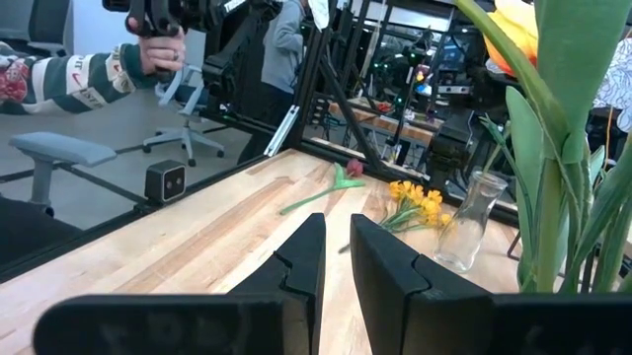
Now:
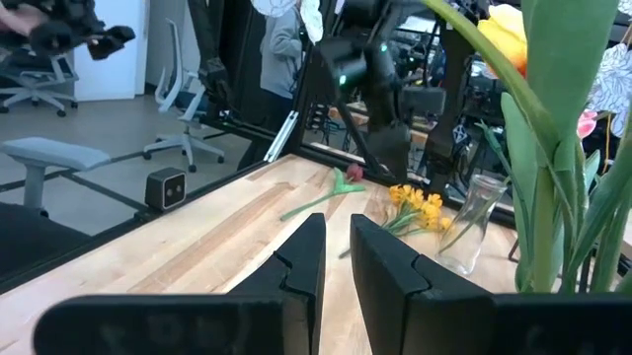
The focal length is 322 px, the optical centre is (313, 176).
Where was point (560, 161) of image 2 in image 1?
[569, 153]
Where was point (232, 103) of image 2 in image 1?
[235, 96]
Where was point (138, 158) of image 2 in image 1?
[138, 151]
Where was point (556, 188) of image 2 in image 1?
[563, 181]
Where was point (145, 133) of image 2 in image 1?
[145, 127]
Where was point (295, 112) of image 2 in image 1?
[296, 107]
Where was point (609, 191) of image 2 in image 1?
[615, 187]
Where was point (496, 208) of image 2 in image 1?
[495, 205]
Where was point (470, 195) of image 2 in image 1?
[470, 192]
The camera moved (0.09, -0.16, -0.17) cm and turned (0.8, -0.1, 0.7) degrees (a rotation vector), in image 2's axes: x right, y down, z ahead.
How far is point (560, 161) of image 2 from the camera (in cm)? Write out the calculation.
In image 1: (569, 153)
Lens distortion: small
Corrected for the turn = (569, 153) rotated by (-0.8, 0.1, -0.7) degrees = (569, 154)
Shift in x = 569 - 560 = 9 px, too small to triangulate
Estimated depth ≈ 10.5 cm
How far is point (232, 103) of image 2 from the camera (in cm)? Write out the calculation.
In image 1: (235, 96)
Lens distortion: small
Corrected for the turn = (235, 96) rotated by (-0.8, 0.1, -0.7) degrees = (235, 102)
Shift in x = 235 - 232 = 3 px, too small to triangulate
Estimated depth ≈ 89.1 cm
